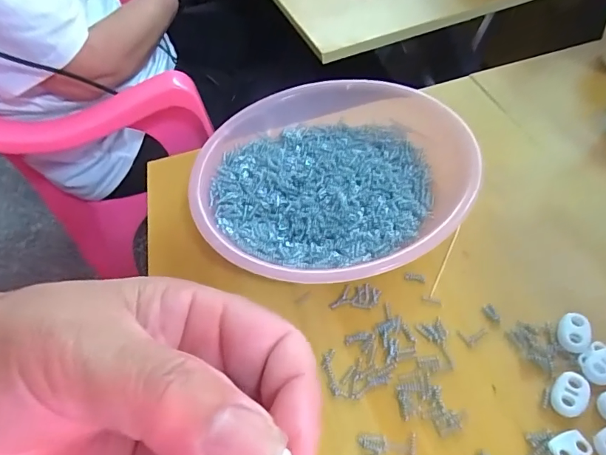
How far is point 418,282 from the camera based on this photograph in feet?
0.904

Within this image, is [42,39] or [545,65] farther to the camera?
[42,39]

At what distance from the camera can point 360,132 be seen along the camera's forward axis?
363 mm

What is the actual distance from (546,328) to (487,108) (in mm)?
196

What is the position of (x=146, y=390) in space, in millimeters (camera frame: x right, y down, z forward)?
(-36, 38, 105)

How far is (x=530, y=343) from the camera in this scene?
0.787 ft

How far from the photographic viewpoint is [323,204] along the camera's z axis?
30.3 centimetres

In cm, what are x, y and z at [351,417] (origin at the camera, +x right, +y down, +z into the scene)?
(2.5, 9.7, 23.1)

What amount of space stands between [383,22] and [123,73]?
14.19 inches

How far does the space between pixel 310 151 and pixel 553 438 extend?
234 mm

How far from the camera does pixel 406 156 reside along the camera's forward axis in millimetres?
332

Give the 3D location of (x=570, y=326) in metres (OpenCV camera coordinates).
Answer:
(0.141, 0.052, 0.239)

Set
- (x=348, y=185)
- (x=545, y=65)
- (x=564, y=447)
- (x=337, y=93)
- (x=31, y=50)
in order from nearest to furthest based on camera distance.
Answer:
(x=564, y=447)
(x=348, y=185)
(x=337, y=93)
(x=545, y=65)
(x=31, y=50)

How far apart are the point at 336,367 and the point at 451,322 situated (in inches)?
2.78

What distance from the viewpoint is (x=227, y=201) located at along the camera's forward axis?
1.007 feet

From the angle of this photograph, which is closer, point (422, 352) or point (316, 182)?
point (422, 352)

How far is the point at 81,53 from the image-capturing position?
0.573 meters

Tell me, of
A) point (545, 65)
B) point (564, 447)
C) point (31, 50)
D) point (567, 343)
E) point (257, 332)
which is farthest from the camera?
point (31, 50)

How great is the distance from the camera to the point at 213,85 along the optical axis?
69.7 cm

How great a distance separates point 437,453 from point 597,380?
87 millimetres

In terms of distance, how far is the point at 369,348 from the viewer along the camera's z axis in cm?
25.3

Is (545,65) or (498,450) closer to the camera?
(498,450)

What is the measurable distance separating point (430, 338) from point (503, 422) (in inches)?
2.10
